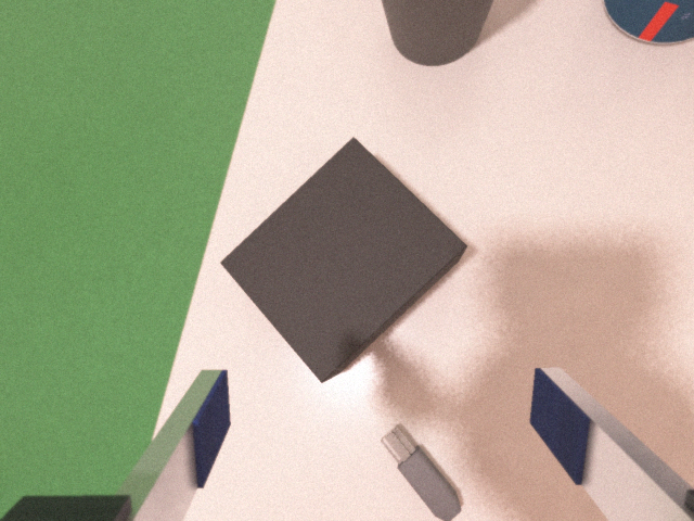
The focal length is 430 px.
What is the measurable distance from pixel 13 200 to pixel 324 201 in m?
1.619

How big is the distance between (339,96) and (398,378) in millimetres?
178

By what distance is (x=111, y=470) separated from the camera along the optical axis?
3.959ft

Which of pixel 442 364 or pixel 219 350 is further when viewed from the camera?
pixel 219 350

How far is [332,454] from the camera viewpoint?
240 mm

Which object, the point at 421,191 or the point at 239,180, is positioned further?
the point at 239,180

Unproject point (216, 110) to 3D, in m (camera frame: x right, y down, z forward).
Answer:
(-0.409, -0.470, 1.346)

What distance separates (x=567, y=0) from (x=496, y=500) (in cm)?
29.1

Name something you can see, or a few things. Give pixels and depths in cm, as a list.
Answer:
- box (343, 259): 21.0 cm
- plug (422, 474): 21.8 cm

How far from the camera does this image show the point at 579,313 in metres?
0.232

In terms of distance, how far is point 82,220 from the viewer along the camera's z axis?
135.5 centimetres

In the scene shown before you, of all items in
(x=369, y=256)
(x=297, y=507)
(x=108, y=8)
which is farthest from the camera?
(x=108, y=8)

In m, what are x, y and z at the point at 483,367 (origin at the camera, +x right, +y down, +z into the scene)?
(0.074, 0.058, 0.235)

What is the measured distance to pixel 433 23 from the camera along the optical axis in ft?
0.735

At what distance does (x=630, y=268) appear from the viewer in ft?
0.759

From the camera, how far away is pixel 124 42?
1.445 metres

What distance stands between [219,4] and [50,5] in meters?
0.645

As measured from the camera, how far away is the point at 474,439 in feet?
0.754
